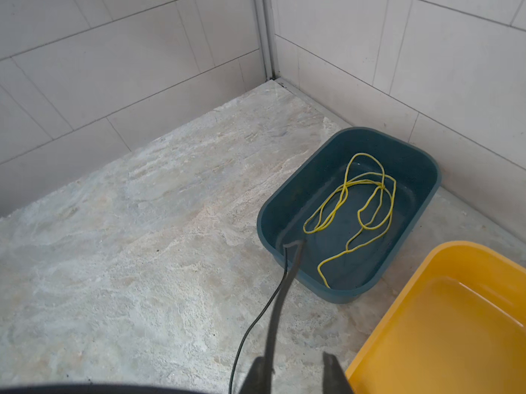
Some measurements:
**If the yellow bin at <485, 354> were dragged vertically to the bottom of the photo, would the bottom-right quarter contain it?**
Yes.

**Of two statements, 'the dark blue plastic tray at <352, 273> is left of the centre' and 'the dark blue plastic tray at <352, 273> is right of the centre', which is false, the first or the second?**
The first.

